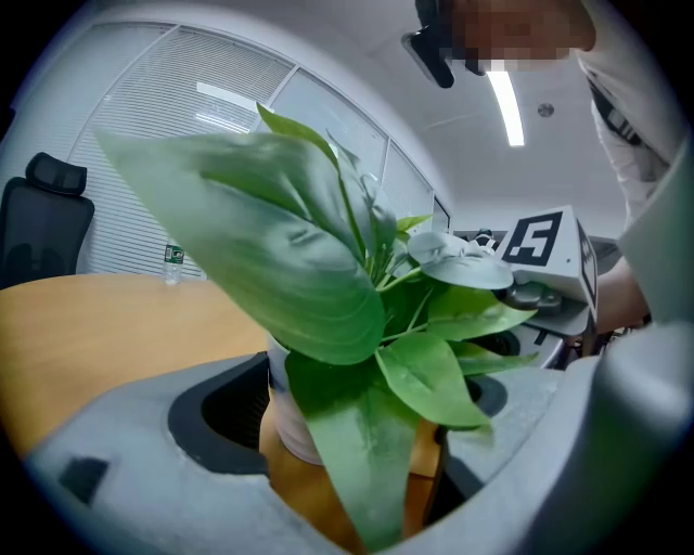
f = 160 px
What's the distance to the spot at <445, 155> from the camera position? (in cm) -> 233.3
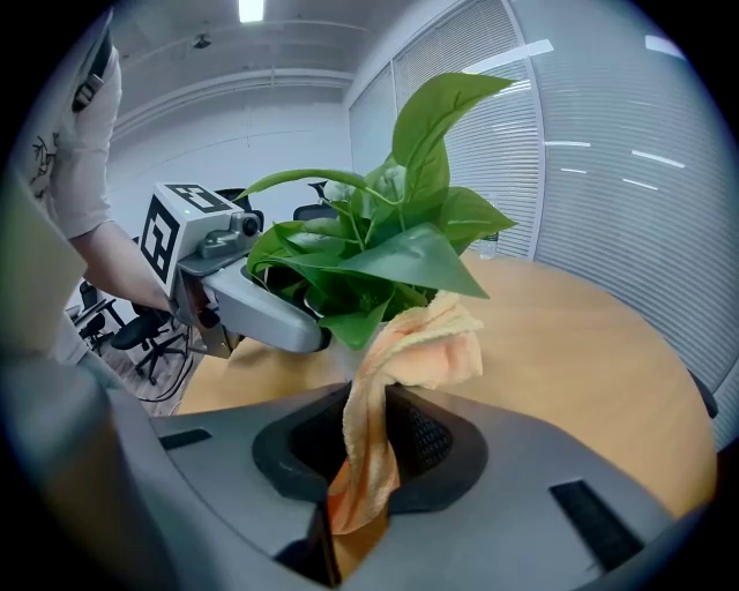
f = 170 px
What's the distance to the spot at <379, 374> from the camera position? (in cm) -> 9.3
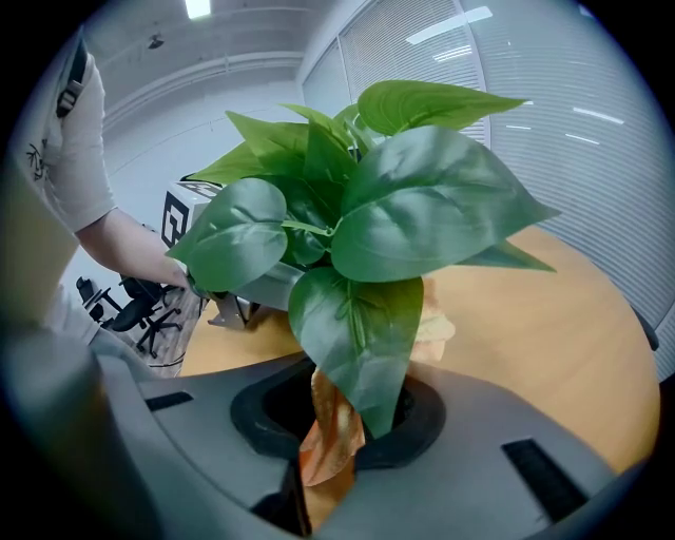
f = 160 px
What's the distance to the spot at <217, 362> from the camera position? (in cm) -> 15.9
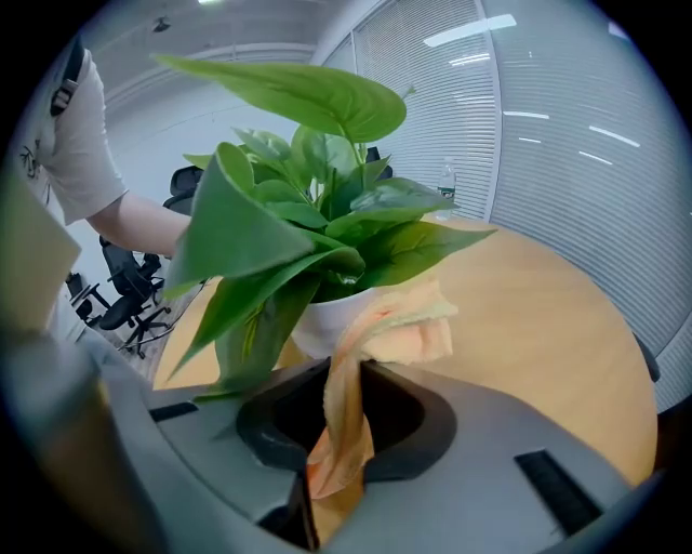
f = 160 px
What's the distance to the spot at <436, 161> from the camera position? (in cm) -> 75.8
